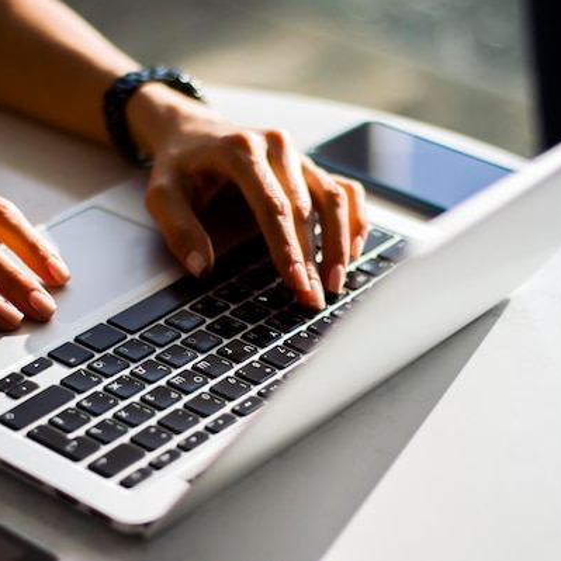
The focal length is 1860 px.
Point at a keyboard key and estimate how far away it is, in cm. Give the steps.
Pixel: (158, 305)
Edges: (114, 325), (201, 283)
Apparent span = sqrt((201 - 114)**2 + (325 - 283)**2) = 97 px
Real span ~ 5.4 cm
Distance from the camera = focal length * real span / apparent span = 1860 * 5.4 / 97 = 103.5 cm
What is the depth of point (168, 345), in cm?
100.5
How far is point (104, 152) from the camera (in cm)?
124.5
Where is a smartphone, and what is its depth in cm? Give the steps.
Pixel: (407, 166)
Edges: (314, 148), (506, 175)
Apparent span = sqrt((506 - 314)**2 + (175 - 148)**2) = 194 px
Real span ~ 12.6 cm
Distance from the camera = focal length * real span / apparent span = 1860 * 12.6 / 194 = 120.8 cm
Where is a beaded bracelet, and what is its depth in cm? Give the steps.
Pixel: (128, 90)
Edges: (108, 134), (177, 69)
Apparent span = sqrt((177 - 108)**2 + (134 - 69)**2) = 95 px
Real span ~ 6.3 cm
Distance from the camera = focal length * real span / apparent span = 1860 * 6.3 / 95 = 123.3 cm
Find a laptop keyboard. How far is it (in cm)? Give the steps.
Pixel: (175, 363)
Edges: (10, 430), (398, 258)
Apparent span = sqrt((398 - 10)**2 + (430 - 258)**2) = 424 px
Real span ~ 22.4 cm
Distance from the camera = focal length * real span / apparent span = 1860 * 22.4 / 424 = 98.3 cm
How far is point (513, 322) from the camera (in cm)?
106.1
